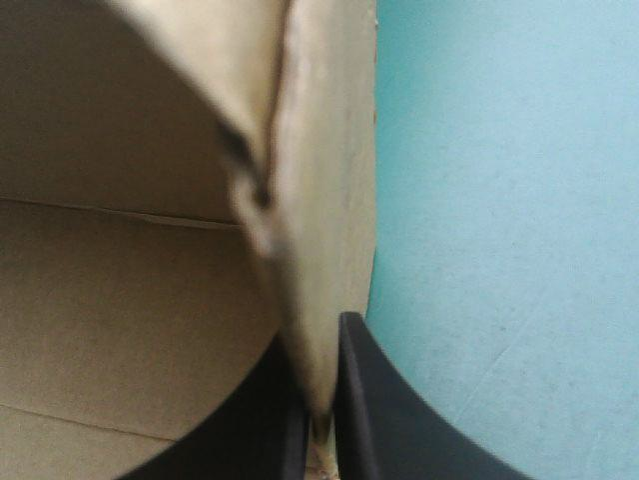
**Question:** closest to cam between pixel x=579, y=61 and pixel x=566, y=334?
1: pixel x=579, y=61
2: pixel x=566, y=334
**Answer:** 2

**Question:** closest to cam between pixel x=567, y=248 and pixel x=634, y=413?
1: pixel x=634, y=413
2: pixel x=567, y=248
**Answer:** 1

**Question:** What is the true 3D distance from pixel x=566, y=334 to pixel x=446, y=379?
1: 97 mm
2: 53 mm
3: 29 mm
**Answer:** 2

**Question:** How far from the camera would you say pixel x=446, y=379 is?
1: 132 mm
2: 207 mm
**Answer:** 2

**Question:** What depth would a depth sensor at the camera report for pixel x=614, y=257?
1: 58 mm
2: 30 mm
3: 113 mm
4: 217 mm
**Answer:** 4

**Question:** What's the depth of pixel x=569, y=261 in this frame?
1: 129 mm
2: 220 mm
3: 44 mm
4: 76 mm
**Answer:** 2

